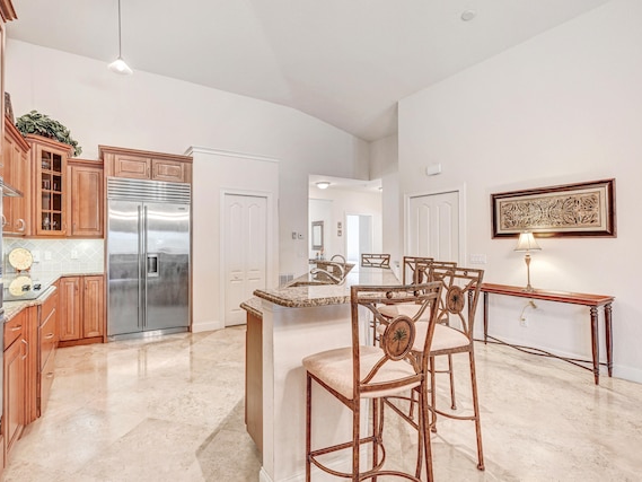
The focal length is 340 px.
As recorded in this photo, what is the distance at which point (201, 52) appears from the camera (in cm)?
474

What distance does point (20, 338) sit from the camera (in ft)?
6.60

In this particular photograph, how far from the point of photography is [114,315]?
4.20 meters

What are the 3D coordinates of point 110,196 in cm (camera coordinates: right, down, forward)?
(-266, -55, 417)

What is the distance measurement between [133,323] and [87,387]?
146 cm

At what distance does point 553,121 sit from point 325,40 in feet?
9.29

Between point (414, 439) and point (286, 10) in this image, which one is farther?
point (286, 10)

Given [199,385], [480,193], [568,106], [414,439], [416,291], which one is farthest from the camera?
[480,193]

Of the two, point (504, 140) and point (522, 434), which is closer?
point (522, 434)

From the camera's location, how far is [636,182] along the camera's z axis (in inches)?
126

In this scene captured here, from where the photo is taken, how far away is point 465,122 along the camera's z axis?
4.57 meters

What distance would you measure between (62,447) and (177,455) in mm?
757

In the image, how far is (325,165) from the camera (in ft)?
22.4

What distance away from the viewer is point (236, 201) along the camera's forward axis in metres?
5.08

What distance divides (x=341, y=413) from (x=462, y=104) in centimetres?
432

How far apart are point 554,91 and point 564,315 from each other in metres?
2.40

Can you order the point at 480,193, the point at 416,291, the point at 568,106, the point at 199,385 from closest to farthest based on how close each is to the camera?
the point at 416,291 → the point at 199,385 → the point at 568,106 → the point at 480,193

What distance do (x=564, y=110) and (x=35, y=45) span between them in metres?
6.41

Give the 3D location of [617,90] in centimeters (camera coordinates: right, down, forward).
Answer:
(280, -142, 330)

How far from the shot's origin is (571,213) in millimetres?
3615

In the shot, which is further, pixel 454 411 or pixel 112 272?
pixel 112 272

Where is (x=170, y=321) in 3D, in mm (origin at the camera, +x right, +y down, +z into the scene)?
(-2049, 1090, 4535)

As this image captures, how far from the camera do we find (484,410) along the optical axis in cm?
257
